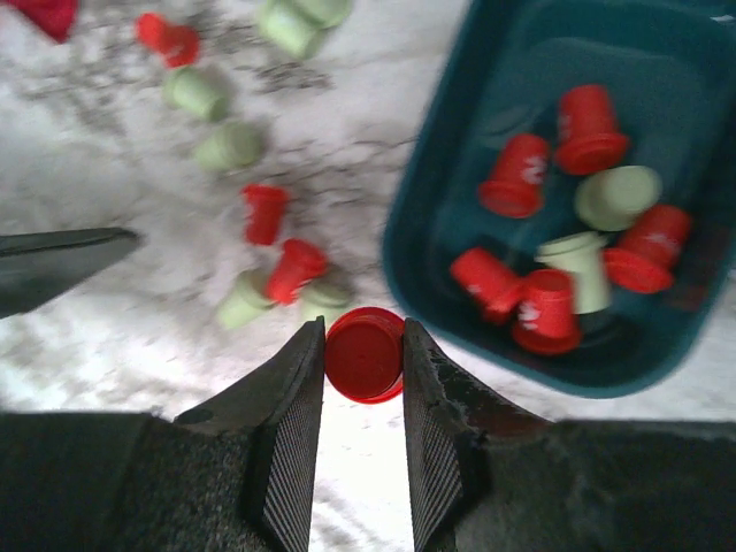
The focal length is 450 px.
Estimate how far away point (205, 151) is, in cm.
34.2
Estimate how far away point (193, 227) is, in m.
0.377
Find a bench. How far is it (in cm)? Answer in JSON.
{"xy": [161, 357], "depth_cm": 38.5}
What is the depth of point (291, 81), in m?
0.351
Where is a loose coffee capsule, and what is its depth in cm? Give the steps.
Location: (230, 144)
Edge pixels: (214, 131), (247, 166)
Size in pixels = sqrt((247 - 214)**2 + (166 - 131)**2) = 48 px
Real size ~ 3.4 cm
Distance = focal length * real size / size in pixels = 450 * 3.4 / 48 = 31.9 cm
